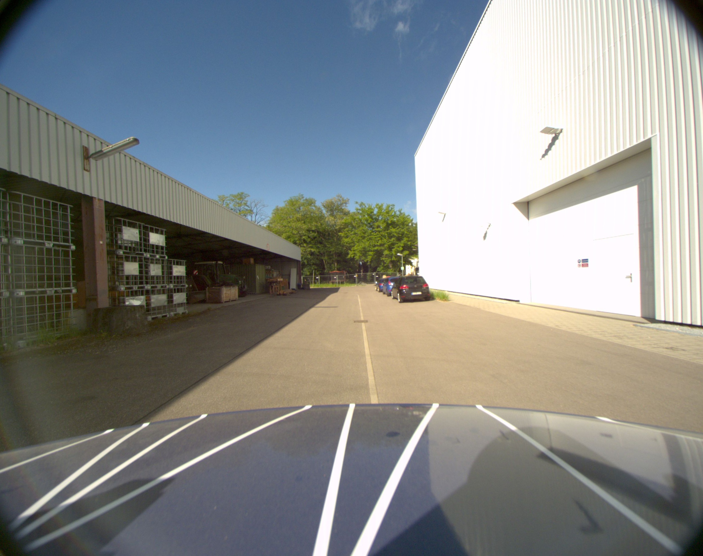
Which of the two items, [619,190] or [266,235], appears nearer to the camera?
[619,190]

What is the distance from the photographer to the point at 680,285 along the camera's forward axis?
526cm

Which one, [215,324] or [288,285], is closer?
[215,324]

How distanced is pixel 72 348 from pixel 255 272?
17.3 metres

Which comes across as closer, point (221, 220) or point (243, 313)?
point (243, 313)

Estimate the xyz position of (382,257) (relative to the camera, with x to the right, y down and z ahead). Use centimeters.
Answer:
(570, -451, 4762)

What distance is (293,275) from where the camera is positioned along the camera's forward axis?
109ft

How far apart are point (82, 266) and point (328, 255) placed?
171 feet

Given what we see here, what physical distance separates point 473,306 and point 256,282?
18.6 metres

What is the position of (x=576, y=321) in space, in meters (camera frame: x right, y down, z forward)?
(6.54, 1.20, 7.22)

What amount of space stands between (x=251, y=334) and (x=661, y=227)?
1047cm

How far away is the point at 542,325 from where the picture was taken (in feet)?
22.5

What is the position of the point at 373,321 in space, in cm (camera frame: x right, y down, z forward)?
(80, 156, 947)

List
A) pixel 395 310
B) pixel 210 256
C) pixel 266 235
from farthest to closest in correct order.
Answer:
pixel 210 256 > pixel 266 235 > pixel 395 310

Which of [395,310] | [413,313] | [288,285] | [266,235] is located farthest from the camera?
[288,285]

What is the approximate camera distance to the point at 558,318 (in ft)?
25.6

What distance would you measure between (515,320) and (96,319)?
40.1 feet

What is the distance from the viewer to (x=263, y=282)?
24.6 metres

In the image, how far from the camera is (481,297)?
13701 millimetres

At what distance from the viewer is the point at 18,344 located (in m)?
5.53

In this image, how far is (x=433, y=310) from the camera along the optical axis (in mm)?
11108

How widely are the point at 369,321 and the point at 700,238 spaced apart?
8.13 meters

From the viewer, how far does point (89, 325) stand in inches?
275
